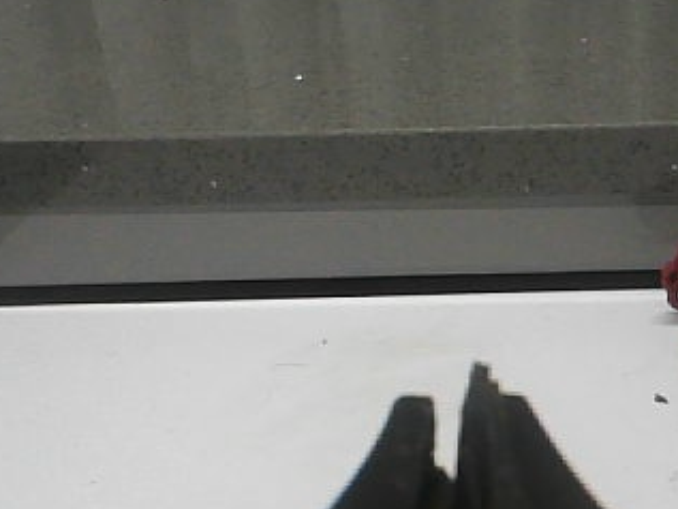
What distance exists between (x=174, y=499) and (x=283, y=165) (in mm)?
199

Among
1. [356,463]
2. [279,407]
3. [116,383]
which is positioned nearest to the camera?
[356,463]

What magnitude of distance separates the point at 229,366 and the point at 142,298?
0.337 feet

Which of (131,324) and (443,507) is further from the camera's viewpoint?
(131,324)

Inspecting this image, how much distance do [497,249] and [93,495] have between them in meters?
0.25

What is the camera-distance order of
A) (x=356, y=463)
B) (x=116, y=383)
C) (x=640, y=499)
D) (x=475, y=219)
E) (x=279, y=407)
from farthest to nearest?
1. (x=475, y=219)
2. (x=116, y=383)
3. (x=279, y=407)
4. (x=356, y=463)
5. (x=640, y=499)

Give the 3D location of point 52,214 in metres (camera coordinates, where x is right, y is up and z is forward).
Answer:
(-0.154, 0.022, 0.597)

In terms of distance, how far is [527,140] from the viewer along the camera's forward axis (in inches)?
21.25

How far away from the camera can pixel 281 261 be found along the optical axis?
596 millimetres

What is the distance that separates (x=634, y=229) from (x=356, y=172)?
155mm

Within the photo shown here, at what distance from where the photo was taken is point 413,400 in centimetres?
12.3

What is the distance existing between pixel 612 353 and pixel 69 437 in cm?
25.5

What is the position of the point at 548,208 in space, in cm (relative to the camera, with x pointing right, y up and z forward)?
(11.3, 2.5, 55.9)

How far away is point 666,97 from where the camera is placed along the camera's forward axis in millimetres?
563

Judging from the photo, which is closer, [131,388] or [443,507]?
[443,507]

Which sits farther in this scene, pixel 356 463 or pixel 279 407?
pixel 279 407

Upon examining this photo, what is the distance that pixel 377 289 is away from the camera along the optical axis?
23.39 inches

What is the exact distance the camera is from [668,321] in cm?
52.8

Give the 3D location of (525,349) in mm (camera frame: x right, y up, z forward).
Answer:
(92, -48, 516)

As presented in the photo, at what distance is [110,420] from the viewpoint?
496mm

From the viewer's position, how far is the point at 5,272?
618mm

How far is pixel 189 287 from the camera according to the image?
614mm

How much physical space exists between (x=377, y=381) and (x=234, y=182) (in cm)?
14.3
